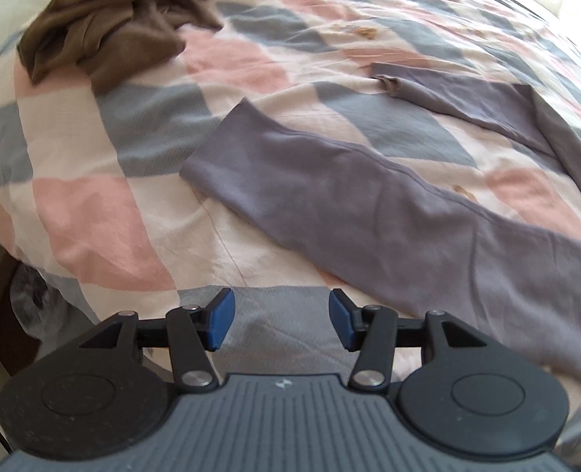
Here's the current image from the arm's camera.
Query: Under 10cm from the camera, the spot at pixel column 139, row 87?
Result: nope
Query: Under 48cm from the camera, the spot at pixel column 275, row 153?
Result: yep
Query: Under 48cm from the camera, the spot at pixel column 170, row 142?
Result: yep
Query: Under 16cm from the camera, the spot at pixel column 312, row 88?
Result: nope
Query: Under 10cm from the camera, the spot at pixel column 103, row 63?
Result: nope
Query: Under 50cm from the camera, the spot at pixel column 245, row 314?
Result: yep
